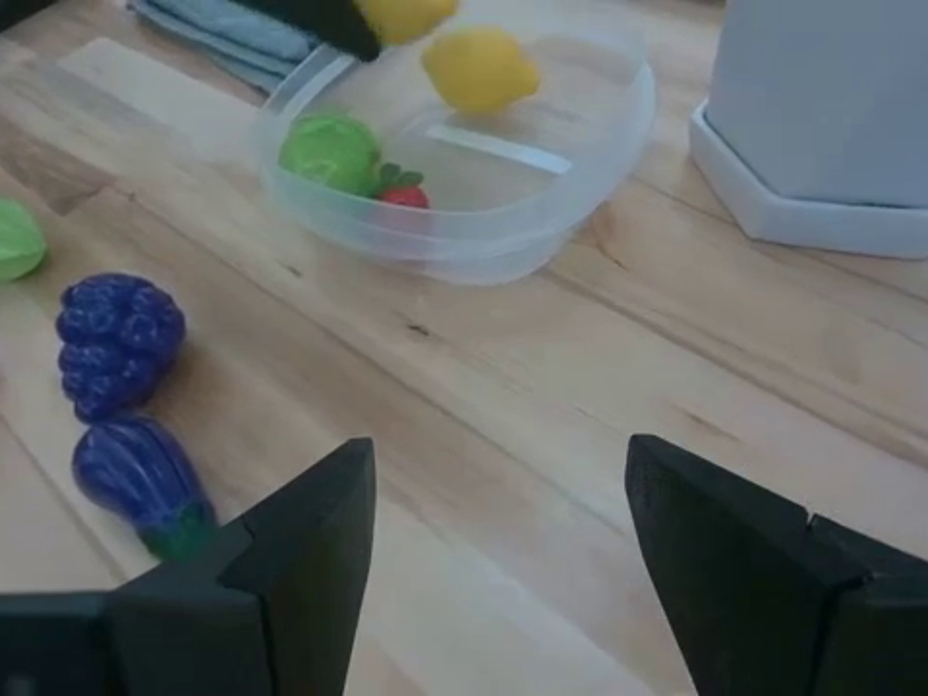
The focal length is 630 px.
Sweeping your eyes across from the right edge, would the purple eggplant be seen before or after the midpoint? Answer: after
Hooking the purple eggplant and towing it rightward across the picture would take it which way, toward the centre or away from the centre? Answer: toward the centre
